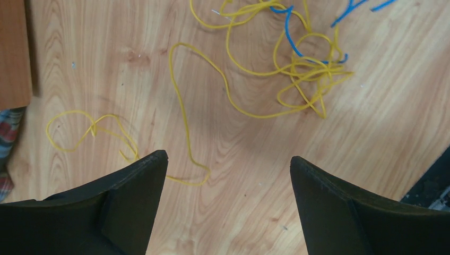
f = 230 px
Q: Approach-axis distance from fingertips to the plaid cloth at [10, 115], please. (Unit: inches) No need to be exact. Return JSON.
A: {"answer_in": 4}
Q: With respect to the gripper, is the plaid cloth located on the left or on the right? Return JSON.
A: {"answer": "left"}
